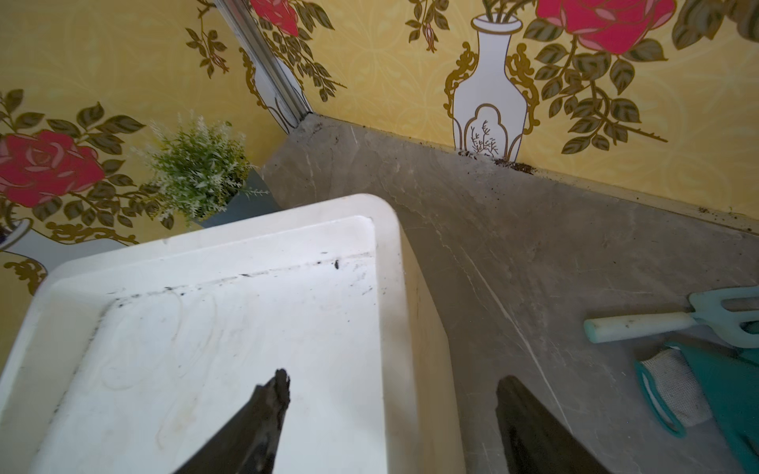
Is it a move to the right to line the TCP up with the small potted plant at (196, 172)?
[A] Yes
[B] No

[B]

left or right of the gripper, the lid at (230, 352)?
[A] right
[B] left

[B]

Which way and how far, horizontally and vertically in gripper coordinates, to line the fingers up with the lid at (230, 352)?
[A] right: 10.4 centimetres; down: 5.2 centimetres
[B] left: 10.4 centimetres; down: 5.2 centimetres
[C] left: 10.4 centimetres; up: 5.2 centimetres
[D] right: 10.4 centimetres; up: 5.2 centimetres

[B]

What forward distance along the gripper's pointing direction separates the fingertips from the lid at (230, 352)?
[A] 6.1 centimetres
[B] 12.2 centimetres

[A]

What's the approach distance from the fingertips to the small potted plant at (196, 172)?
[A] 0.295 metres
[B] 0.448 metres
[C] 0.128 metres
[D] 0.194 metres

[A]

